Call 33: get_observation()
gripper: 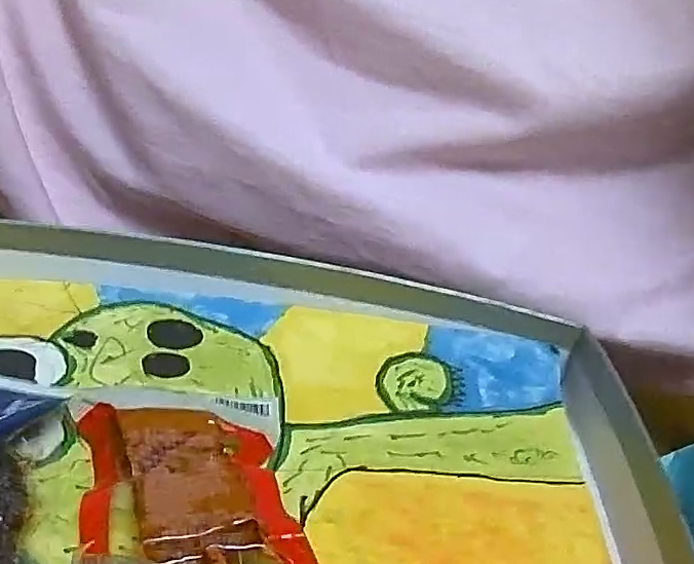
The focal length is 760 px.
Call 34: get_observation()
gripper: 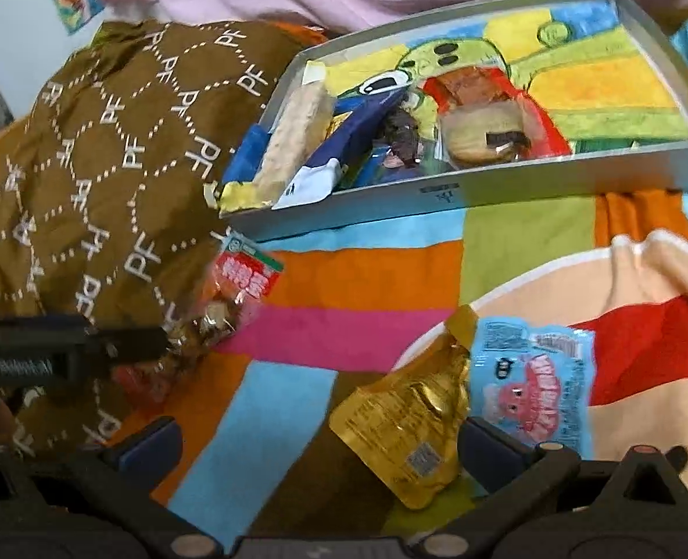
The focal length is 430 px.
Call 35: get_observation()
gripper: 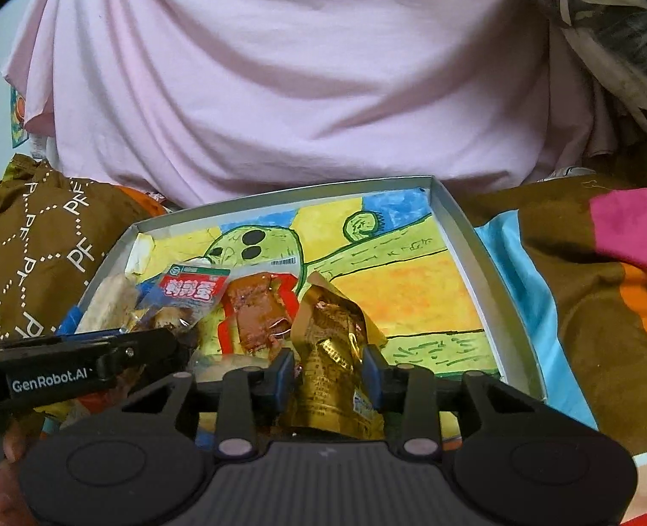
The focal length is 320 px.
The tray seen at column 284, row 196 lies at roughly 326 mm from the camera.
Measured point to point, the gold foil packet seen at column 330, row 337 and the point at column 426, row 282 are 124 mm apart.
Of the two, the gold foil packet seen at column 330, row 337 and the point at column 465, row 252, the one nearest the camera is the gold foil packet seen at column 330, row 337.
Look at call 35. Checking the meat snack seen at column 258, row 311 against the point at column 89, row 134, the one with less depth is the meat snack seen at column 258, row 311.
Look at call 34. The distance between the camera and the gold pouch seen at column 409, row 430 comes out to 185 mm.
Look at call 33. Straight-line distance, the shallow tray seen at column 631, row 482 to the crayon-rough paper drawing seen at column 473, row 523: 66 mm.
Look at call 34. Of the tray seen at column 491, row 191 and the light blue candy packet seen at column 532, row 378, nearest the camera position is the light blue candy packet.
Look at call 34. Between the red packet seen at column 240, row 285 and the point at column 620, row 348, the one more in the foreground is the point at column 620, row 348.
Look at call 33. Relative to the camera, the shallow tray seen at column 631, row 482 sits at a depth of 268 mm.
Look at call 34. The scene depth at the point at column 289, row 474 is 205 mm.
